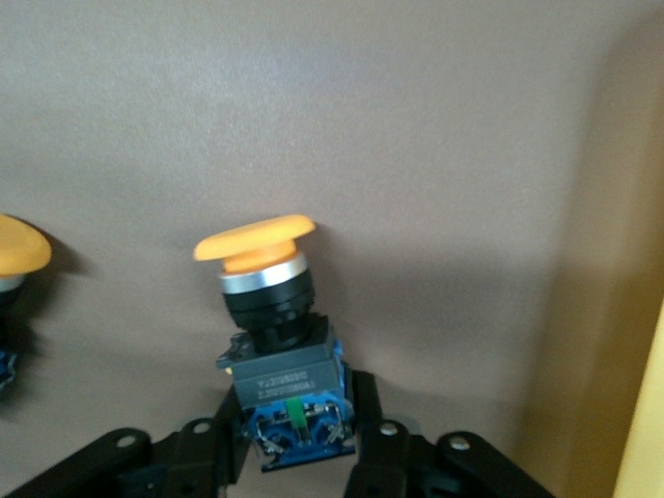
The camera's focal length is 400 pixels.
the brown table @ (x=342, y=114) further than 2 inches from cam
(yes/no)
Yes
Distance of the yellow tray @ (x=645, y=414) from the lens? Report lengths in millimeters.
125 millimeters
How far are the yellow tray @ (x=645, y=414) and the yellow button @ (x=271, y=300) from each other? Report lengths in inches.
4.8 inches
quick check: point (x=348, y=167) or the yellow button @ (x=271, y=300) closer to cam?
The yellow button @ (x=271, y=300)
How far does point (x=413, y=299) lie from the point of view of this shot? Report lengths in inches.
6.0 inches
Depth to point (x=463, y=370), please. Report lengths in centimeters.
15.6 centimeters
